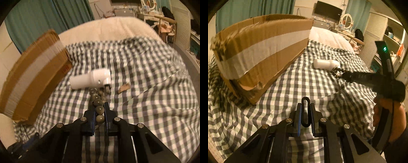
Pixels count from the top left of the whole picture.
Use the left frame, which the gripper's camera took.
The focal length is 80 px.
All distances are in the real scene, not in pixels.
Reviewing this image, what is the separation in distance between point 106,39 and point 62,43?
0.791 ft

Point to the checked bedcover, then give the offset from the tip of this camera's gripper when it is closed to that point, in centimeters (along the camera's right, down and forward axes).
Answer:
(143, 78), offset (9.7, -5.0, 2.4)

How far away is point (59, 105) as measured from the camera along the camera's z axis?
6.74 inches

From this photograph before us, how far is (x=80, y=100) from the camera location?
172 mm

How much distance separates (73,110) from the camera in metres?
0.158

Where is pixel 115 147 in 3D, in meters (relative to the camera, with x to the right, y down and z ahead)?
(0.026, 0.105, 0.096)

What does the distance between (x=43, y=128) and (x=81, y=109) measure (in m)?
0.135

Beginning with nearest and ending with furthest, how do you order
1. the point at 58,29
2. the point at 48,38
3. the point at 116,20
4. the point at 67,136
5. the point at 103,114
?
the point at 67,136 < the point at 103,114 < the point at 48,38 < the point at 116,20 < the point at 58,29

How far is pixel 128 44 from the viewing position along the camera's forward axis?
217mm

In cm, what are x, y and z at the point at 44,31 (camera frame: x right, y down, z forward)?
(-119.9, -113.5, 101.9)

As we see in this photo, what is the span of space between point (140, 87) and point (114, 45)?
177 mm

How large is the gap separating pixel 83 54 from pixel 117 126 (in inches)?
9.54

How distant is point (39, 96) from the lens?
16.2 centimetres

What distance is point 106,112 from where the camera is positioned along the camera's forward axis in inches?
3.59

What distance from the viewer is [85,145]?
0.351 feet

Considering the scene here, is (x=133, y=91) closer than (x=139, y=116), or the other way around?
(x=139, y=116)

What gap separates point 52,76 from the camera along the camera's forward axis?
18.5 centimetres

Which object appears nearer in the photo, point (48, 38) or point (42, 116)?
point (48, 38)
